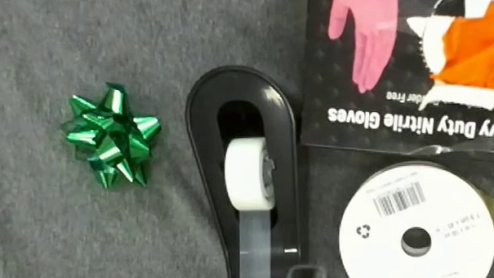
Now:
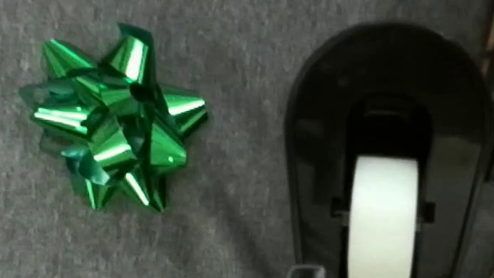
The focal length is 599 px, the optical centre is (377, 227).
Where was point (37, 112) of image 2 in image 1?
[68, 136]
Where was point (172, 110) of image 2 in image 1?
[140, 126]
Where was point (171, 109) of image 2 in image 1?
[139, 126]
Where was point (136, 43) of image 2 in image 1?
[116, 92]
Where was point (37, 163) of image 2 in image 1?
[75, 166]
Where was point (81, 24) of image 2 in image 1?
[89, 84]
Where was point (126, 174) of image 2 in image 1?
[118, 164]
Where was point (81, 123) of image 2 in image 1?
[92, 139]
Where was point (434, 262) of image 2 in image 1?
[282, 192]
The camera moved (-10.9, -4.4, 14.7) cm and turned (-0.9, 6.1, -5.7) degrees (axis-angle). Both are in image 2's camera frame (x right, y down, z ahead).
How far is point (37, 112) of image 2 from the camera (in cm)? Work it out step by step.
Match in image 1: (68, 136)
Lens distortion: small
Corrected for the turn = (68, 136) rotated by (0.9, -6.1, 5.7) degrees = (-7, 85)
Shift in x = -7 - 37 = -44 px
Pixels from centre = -7 - 377 = -384 px
Depth = (focal length * move right - pixels from centre * move ahead) / shift = (599 * (-10.9) - (-384) * 14.7) / (-44) = (-6529.1 - (-5644.8)) / (-44) = -884.3 / (-44) = 20.1 cm
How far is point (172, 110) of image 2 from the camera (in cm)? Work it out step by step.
Match in image 1: (140, 126)
Lens distortion: small
Corrected for the turn = (140, 126) rotated by (0.9, -6.1, 5.7) degrees = (74, 84)
Shift in x = 74 - 172 = -98 px
Pixels from centre = 74 - 377 = -303 px
Depth = (focal length * move right - pixels from centre * move ahead) / shift = (599 * (-10.9) - (-303) * 14.7) / (-98) = (-6529.1 - (-4454.1)) / (-98) = -2075 / (-98) = 21.2 cm
